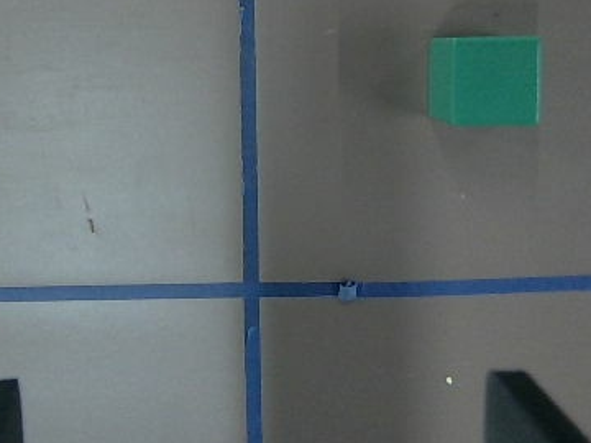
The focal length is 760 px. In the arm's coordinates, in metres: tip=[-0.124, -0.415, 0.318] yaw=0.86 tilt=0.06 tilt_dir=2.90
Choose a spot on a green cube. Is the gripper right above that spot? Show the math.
Green cube: at (485, 79)
Going straight down, the gripper lands at: (225, 177)
Gap right in the picture ≈ 0.144 m
Gap up in the picture ≈ 0.059 m
Picture right, in the arm's axes = (cos(yaw), sin(yaw)) = (cos(0.86), sin(0.86)) = (0.652, 0.758)
Picture up, in the arm's axes = (-sin(yaw), cos(yaw)) = (-0.758, 0.652)
Move = gap right × picture right + gap up × picture up = 0.144 × (0.652, 0.758) + 0.059 × (-0.758, 0.652) = (0.049, 0.148) m
Goal = tip + move = (-0.124, -0.415) + (0.049, 0.148) = (-0.075, -0.267) m
Distance to move = √(0.049² + 0.148²) = 0.156 m
Lined up (within 0.02 m)? 0.156 ≥ 0.02, so no
